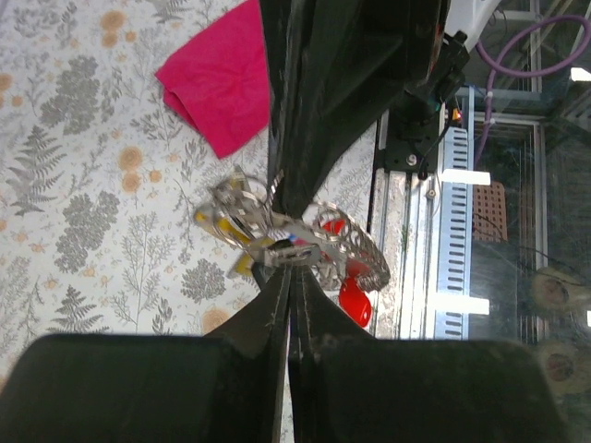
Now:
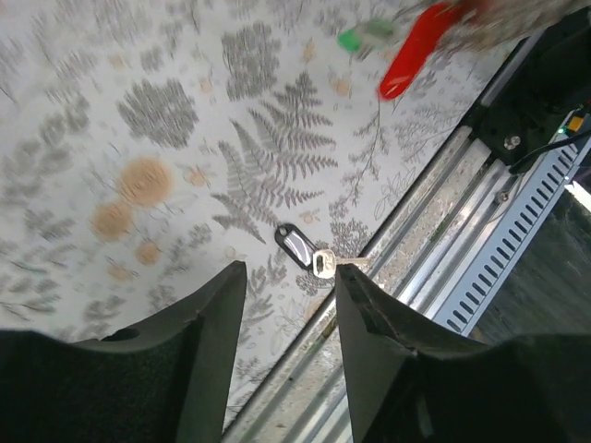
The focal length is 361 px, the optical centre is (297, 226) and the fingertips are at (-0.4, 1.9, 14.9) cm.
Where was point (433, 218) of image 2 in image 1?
[393, 237]
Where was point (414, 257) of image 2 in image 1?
[397, 268]
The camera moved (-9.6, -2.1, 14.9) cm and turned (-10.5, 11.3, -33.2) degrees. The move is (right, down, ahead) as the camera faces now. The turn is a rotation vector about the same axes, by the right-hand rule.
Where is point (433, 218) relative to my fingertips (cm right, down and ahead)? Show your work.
Same point in image 1: (393, 237)
Lens distortion: small
With the camera's turn undone = (393, 237) rotated by (10.5, -11.3, 33.2) degrees = (321, 204)
Parallax in x = 321 - 433 = -112 px
Pixels from centre = 321 - 297 = 24 px
Depth = (focal length × move right - pixels from centre × move ahead) / parallax = (361 × (-9.6) - 24 × 14.9) / (-112) = (-3465.6 - 357.6) / (-112) = -3823.2 / (-112) = 34.1 cm
Right of the camera = (x - centre x) × depth / focal length = (433 - 297) × 34.1 / 361 = 12.8 cm
Down from the camera = (y - centre y) × depth / focal length = (218 - 226) × 34.1 / 361 = -0.8 cm
Offset = (right, down, depth) - fingertips = (12.8, -0.8, 34.1) - (-0.4, 1.9, 14.9) = (13.2, -2.7, 19.2) cm
If I closed now, would that point be between the fingertips? no
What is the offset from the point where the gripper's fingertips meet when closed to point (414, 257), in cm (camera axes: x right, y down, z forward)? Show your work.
Same point in image 1: (397, 268)
Lens distortion: small
With the camera's turn undone = (397, 268) rotated by (10.5, -11.3, 33.2) degrees = (307, 231)
Parallax in x = 307 - 414 = -107 px
Pixels from centre = 307 - 297 = 10 px
Depth = (focal length × move right - pixels from centre × move ahead) / parallax = (361 × (-9.6) - 10 × 14.9) / (-107) = (-3465.6 - 149) / (-107) = -3614.6 / (-107) = 33.8 cm
Right of the camera = (x - centre x) × depth / focal length = (414 - 297) × 33.8 / 361 = 11.0 cm
Down from the camera = (y - centre y) × depth / focal length = (257 - 226) × 33.8 / 361 = 2.9 cm
Offset = (right, down, depth) - fingertips = (11.0, 2.9, 33.8) - (-0.4, 1.9, 14.9) = (11.4, 1.0, 18.9) cm
If I closed now, would that point be between the fingertips? no
